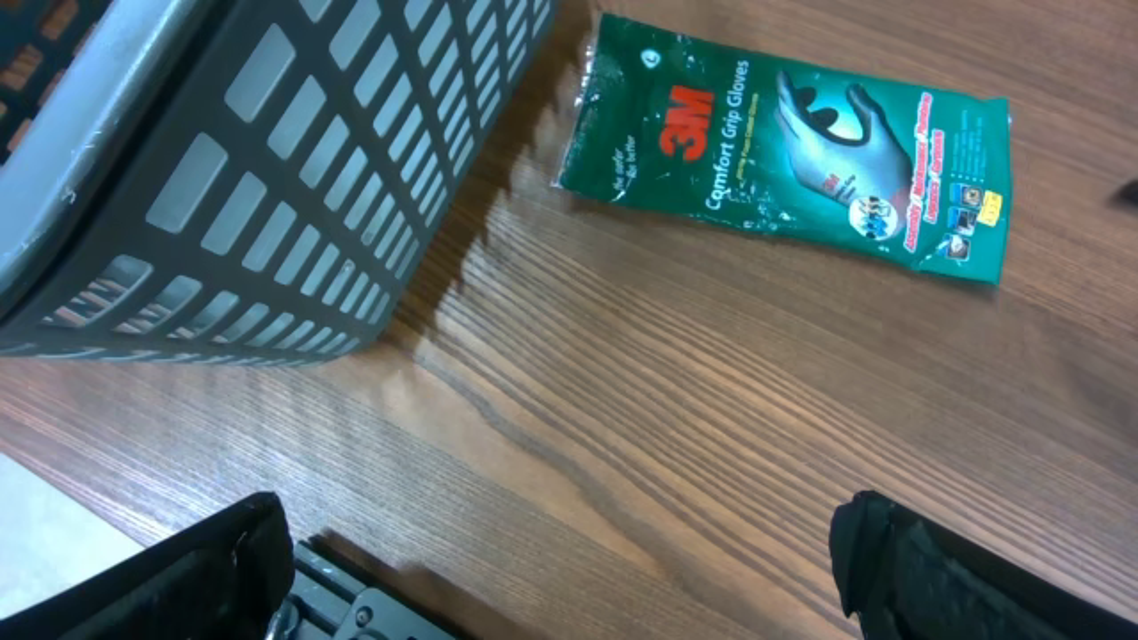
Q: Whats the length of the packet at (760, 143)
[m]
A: Roughly 0.293 m at its longest.
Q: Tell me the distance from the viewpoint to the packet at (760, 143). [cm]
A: I'd say 38.4 cm.
